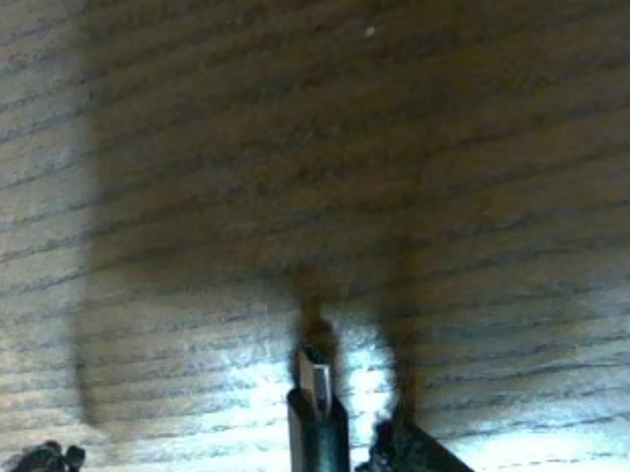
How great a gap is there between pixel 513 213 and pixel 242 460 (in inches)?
2.10

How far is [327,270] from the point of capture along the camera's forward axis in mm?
83

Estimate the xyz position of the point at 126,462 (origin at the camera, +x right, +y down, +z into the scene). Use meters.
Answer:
(-0.030, 0.036, 0.101)

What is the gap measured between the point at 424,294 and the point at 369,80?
0.027m

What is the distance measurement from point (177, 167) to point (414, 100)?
0.028 meters

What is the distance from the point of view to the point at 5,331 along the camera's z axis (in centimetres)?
9.1

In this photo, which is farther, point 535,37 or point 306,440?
point 306,440

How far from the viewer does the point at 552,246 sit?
79mm

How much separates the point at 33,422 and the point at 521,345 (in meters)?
0.073

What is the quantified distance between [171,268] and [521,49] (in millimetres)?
48

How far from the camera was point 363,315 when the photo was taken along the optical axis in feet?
0.280

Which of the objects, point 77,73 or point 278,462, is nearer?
point 77,73

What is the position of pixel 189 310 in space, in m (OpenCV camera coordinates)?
(-0.017, 0.010, 0.087)

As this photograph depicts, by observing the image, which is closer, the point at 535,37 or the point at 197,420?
the point at 535,37

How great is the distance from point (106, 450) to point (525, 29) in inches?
3.25

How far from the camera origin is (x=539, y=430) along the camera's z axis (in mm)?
91

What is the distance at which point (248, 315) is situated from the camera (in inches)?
3.41

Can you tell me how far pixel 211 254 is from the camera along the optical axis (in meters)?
0.083

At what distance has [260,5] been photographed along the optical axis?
7.0 cm

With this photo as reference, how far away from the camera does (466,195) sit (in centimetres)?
7.7

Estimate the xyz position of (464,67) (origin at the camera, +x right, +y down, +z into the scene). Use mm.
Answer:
(15, -17, 71)
